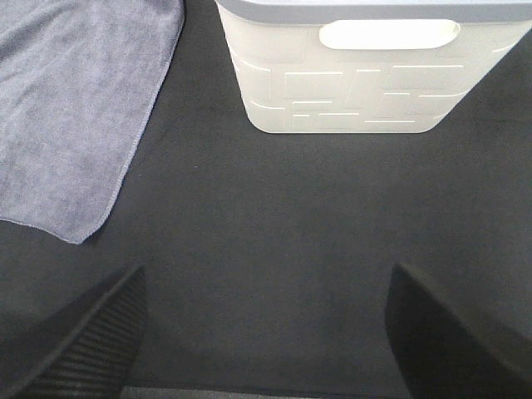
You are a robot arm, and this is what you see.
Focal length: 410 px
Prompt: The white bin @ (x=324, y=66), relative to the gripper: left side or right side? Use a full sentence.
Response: The white bin is positioned to the gripper's right.

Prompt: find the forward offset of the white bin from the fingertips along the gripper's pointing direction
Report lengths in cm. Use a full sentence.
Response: Projected onto the approach axis, the distance from the fingertips to the white bin comes to 22.8 centimeters.

